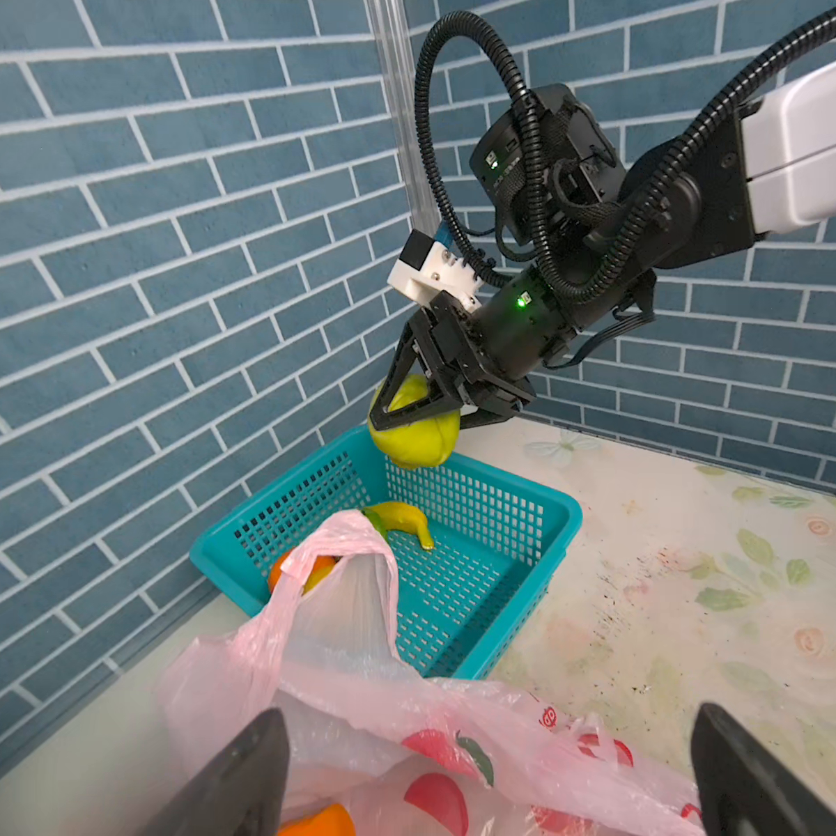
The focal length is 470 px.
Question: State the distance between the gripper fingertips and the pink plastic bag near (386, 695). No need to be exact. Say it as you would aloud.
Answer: twenty-two centimetres

